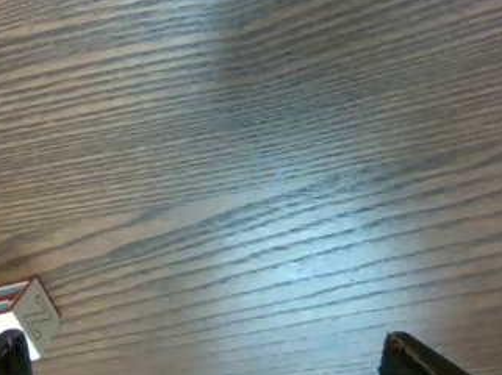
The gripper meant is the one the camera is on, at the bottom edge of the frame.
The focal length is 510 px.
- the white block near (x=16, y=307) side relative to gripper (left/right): Left
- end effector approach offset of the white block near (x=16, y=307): 0.126 meters
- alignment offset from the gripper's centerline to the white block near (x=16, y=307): Left: 0.092 meters, down: 0.091 meters
